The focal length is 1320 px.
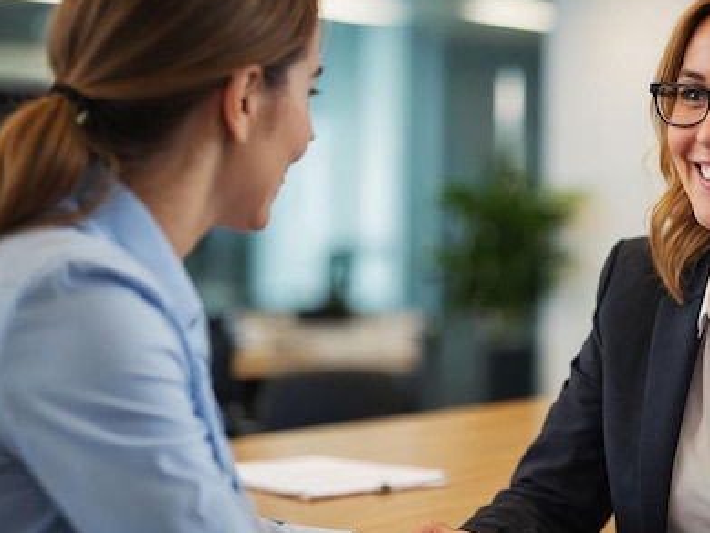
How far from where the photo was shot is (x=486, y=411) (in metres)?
3.70

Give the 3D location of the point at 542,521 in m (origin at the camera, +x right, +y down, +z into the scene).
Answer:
(0.29, 0.39, 2.03)

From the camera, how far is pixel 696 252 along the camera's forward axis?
2122 millimetres

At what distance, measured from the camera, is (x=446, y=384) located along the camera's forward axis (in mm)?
9212

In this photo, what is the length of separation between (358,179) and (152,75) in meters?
7.74

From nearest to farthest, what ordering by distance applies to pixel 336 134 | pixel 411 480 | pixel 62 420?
pixel 62 420 < pixel 411 480 < pixel 336 134

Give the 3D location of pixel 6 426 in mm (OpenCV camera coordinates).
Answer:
(-292, 134, 1131)

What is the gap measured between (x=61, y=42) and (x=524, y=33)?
27.0ft

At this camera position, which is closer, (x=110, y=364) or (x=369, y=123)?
(x=110, y=364)

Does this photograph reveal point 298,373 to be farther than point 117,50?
Yes

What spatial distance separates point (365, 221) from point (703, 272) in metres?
6.94

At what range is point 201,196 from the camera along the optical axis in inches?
53.9

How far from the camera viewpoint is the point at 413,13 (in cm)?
914

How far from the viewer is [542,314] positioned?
8.23m

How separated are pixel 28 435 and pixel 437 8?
8328 millimetres

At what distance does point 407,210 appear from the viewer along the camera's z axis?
30.1ft

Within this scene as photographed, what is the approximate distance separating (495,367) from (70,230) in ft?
25.9

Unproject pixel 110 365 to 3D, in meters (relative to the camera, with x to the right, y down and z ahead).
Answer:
(-0.21, 0.08, 1.14)

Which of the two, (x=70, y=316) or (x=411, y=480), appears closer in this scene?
(x=70, y=316)

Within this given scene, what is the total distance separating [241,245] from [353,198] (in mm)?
918

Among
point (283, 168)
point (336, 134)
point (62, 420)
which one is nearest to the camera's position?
point (62, 420)

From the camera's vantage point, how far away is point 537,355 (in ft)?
29.5

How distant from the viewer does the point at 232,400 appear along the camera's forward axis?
5.71 m
